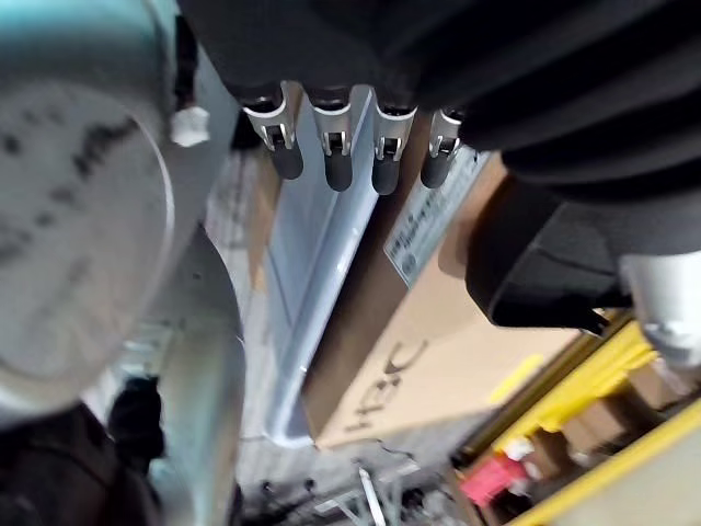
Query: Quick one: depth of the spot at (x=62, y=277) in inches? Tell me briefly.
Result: Close to 5.6 inches.
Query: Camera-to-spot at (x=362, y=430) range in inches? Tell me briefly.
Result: Around 17.2 inches.
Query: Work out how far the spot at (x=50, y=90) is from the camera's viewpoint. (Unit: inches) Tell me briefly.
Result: Around 5.1 inches.
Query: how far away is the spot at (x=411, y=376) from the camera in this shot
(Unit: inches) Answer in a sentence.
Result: The camera is 14.8 inches from the spot at (x=411, y=376).
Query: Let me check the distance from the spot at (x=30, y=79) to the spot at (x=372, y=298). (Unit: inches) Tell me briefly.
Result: ~9.6 inches
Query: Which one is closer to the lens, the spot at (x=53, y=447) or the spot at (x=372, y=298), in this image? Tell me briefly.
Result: Going with the spot at (x=53, y=447).
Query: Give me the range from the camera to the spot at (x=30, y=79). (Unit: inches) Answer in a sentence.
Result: It's 4.8 inches away.
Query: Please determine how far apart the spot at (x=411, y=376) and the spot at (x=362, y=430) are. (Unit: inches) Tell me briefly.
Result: Around 4.6 inches, point to point.
